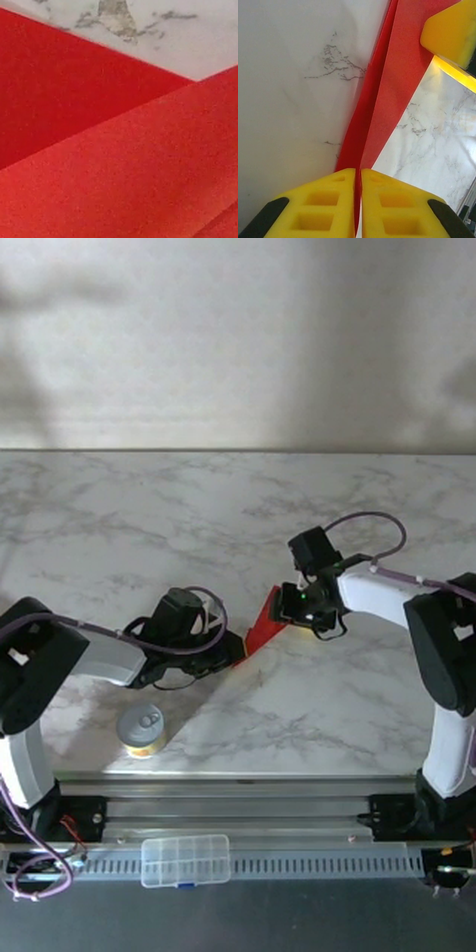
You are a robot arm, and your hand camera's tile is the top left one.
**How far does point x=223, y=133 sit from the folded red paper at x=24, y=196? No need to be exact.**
approx. 0.03 m

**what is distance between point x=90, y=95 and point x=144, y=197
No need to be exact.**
approx. 0.02 m

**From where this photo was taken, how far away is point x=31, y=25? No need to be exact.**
approx. 0.08 m

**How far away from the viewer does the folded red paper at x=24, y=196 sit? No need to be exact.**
approx. 0.08 m

